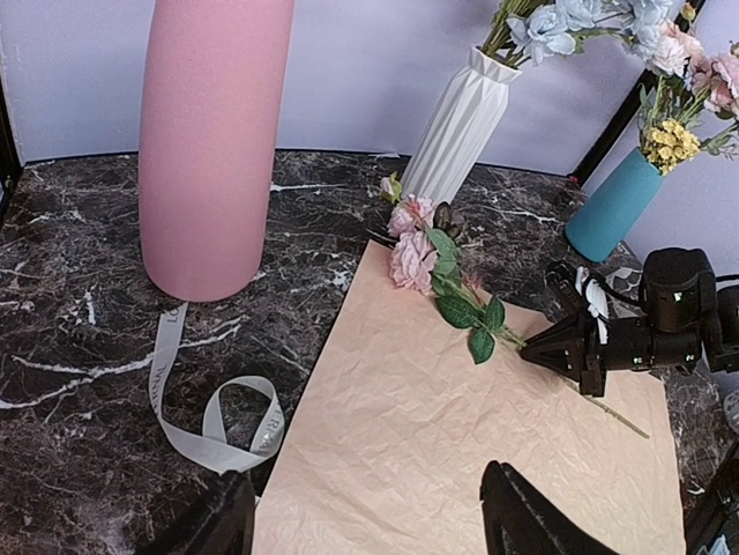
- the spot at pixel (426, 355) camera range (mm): 402
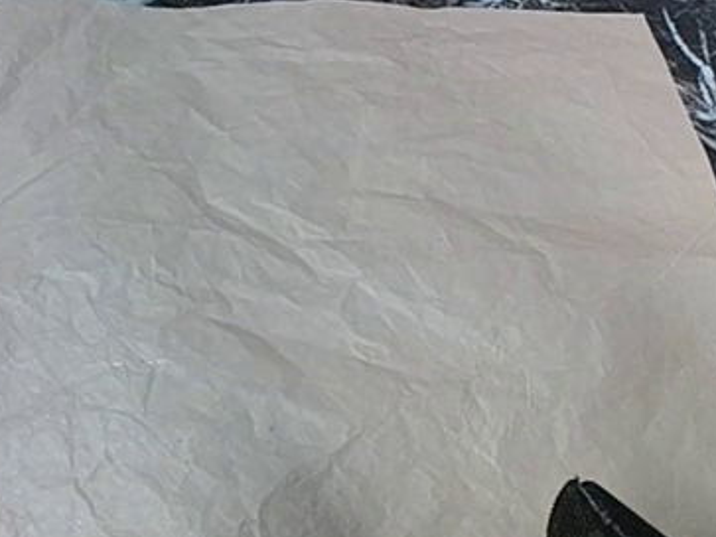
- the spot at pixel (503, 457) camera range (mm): 187
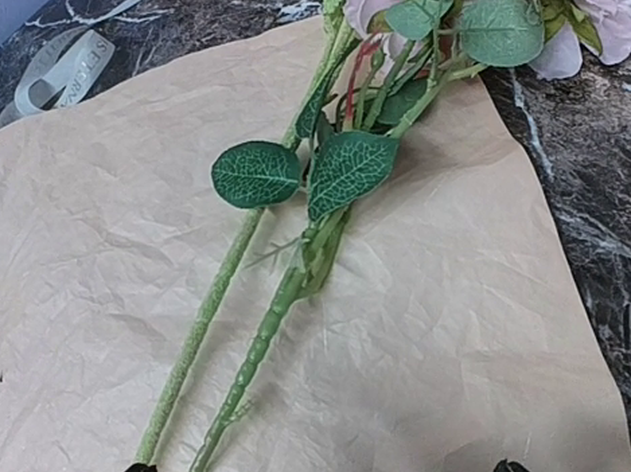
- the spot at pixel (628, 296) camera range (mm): 140
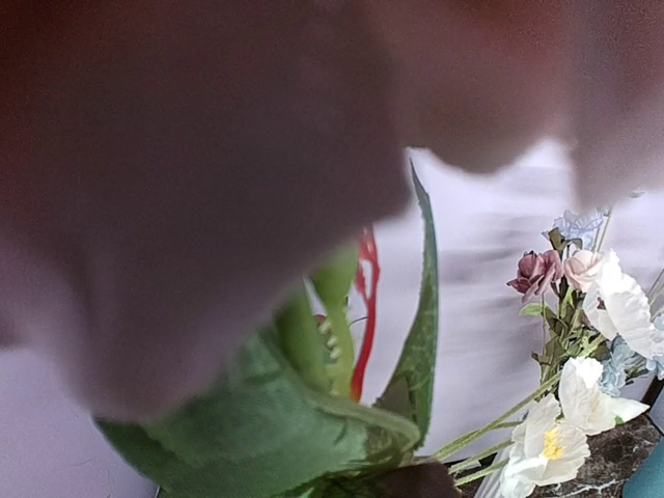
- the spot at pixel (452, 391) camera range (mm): 526
